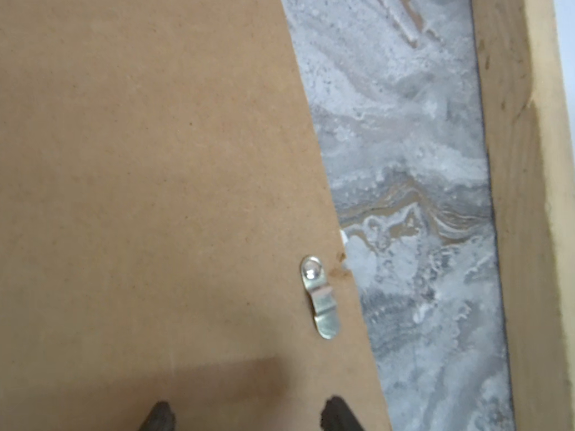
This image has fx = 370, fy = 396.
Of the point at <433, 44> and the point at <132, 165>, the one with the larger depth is the point at <433, 44>.
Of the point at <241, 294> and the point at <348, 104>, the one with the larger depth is the point at <348, 104>.
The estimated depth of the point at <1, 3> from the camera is 3.6 inches.
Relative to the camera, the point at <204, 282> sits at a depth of 4.2 inches.
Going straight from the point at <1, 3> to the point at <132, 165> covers 2.1 inches.
